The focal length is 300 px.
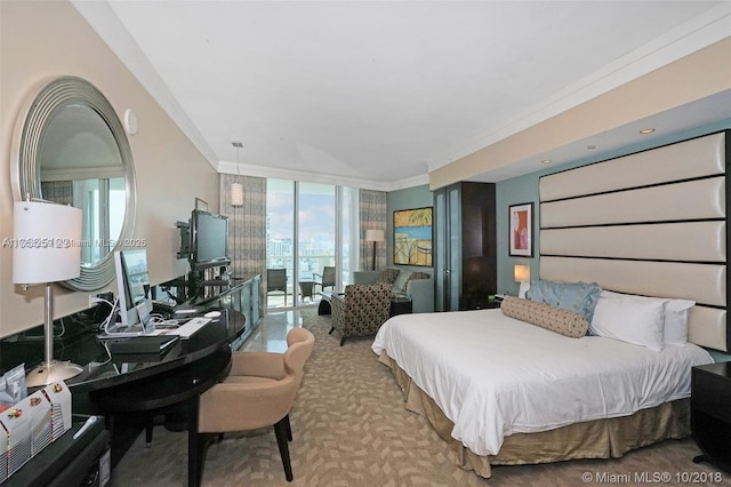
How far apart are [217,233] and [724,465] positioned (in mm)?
4607

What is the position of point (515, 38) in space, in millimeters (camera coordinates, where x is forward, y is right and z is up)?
(2057, 1015, 1385)

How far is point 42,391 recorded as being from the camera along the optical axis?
95 centimetres

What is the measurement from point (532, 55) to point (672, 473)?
9.57ft

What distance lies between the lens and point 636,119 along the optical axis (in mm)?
2270

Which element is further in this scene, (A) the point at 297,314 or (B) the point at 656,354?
(A) the point at 297,314

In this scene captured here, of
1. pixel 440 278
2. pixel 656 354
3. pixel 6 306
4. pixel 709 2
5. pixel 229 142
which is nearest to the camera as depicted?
pixel 6 306

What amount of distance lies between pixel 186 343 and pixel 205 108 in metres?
2.58

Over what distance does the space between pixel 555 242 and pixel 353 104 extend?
273 cm

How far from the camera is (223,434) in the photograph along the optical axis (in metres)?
2.22

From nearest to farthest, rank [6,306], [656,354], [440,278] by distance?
[6,306] < [656,354] < [440,278]

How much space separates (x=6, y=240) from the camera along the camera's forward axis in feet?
3.98

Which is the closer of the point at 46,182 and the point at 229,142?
the point at 46,182

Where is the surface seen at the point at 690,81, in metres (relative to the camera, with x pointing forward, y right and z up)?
(1.99, 2.12, 1.06)

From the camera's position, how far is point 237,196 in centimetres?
462

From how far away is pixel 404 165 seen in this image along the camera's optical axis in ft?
17.8

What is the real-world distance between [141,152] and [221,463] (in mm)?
2278

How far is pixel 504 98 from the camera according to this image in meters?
2.92

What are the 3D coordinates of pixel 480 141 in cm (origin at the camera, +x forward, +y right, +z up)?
(390, 147, 131)

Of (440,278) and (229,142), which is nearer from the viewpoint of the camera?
(229,142)

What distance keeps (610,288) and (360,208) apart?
4753 millimetres

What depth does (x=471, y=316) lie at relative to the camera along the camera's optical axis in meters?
3.22

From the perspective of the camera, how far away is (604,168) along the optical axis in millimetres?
3004
